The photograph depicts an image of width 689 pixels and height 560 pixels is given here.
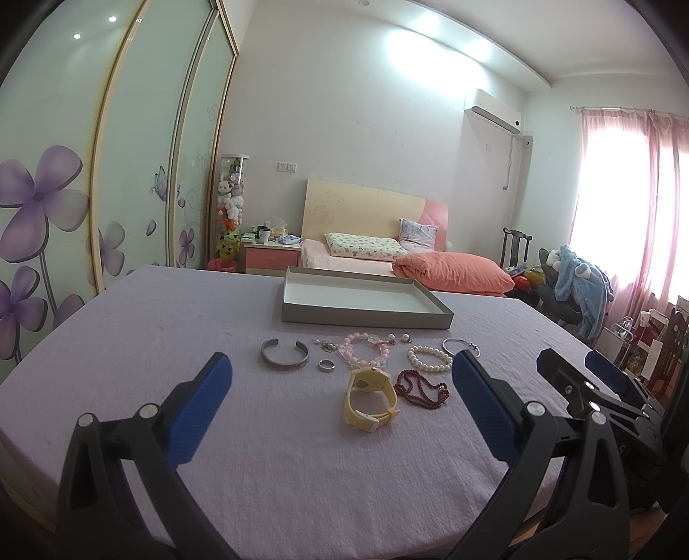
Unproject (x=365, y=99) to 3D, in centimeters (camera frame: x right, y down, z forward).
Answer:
(21.4, -173.2, 209.2)

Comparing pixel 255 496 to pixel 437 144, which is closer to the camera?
pixel 255 496

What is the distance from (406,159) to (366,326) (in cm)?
238.3

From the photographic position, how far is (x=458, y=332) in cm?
48.8

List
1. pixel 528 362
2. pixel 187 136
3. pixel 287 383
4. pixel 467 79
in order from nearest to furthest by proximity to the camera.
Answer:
pixel 287 383 < pixel 528 362 < pixel 187 136 < pixel 467 79

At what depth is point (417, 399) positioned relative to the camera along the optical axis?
0.296m

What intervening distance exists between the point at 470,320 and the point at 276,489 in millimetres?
533

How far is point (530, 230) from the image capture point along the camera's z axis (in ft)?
8.309

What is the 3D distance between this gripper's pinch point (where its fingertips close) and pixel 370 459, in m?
0.156

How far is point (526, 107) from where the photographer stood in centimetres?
228.5

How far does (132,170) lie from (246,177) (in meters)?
1.367

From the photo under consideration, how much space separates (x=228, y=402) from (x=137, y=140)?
126.6 centimetres

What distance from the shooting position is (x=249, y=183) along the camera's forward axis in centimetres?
216.3

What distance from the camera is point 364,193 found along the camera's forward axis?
7.741ft

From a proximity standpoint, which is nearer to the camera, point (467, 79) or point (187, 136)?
point (187, 136)

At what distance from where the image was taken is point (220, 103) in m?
1.753

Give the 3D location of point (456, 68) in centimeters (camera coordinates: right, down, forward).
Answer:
(127.9, -241.3, 206.1)

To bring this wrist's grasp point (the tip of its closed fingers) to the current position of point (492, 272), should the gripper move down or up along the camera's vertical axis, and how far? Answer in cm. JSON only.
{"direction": "up", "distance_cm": 9.0}

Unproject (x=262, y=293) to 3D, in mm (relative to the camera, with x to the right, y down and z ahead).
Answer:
(-166, 25, 525)

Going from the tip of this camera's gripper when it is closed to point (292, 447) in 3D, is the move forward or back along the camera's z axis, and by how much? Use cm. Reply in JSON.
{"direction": "forward", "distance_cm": 7.9}

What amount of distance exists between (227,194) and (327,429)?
2150 mm

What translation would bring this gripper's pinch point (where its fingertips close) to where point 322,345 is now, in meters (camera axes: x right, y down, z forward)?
(-0.030, 0.060, 0.255)

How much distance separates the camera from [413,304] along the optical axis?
1.933 ft

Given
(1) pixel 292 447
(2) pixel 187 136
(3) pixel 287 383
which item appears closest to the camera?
(1) pixel 292 447

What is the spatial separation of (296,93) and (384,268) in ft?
5.859

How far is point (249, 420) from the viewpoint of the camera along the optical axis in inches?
9.06

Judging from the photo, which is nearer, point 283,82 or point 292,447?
point 292,447
